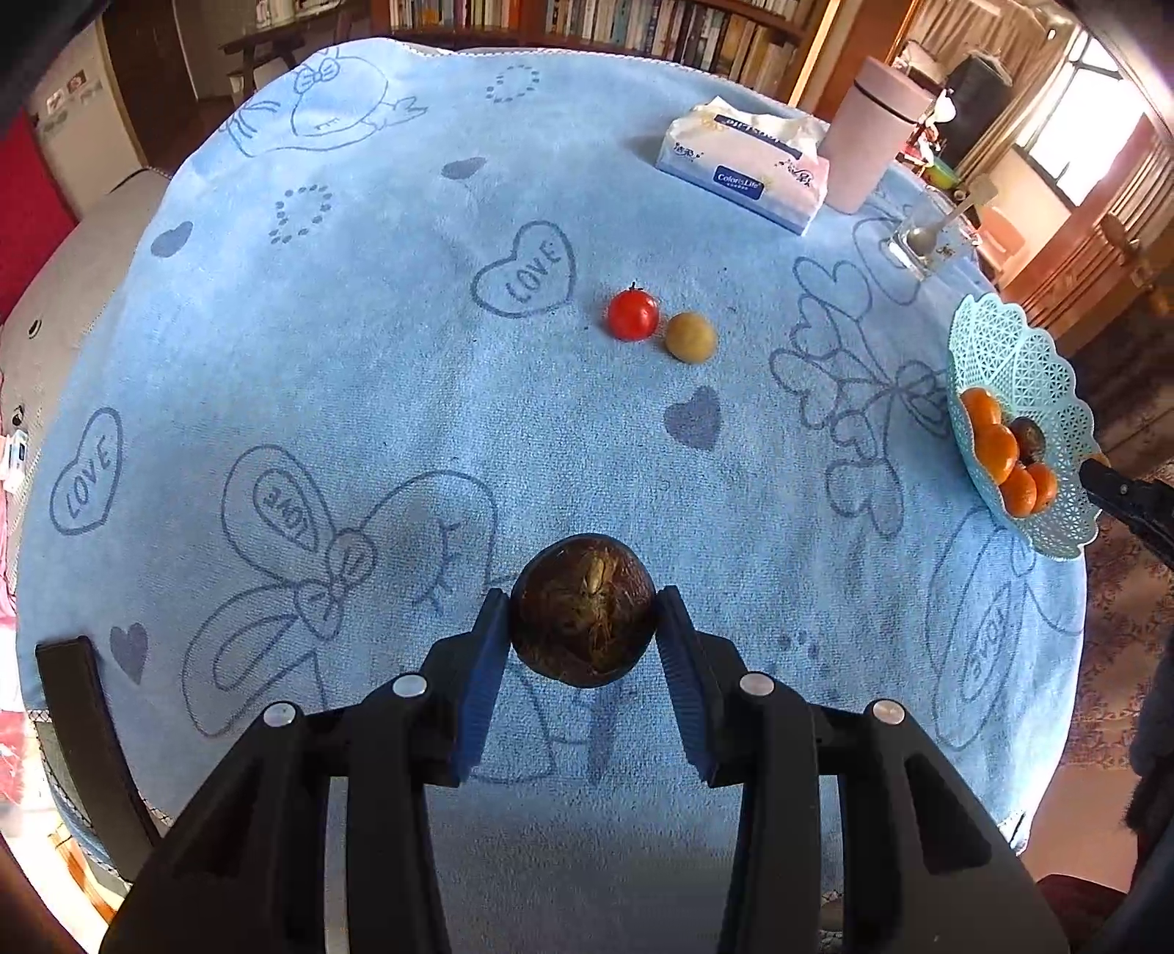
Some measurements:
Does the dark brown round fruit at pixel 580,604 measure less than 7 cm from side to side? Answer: Yes
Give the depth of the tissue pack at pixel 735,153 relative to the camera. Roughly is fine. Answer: About 25 cm
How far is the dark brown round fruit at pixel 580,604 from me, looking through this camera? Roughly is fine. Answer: About 10 cm
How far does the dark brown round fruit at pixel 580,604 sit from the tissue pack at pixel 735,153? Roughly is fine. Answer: About 32 cm
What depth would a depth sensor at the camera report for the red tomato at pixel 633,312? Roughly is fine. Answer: About 21 cm
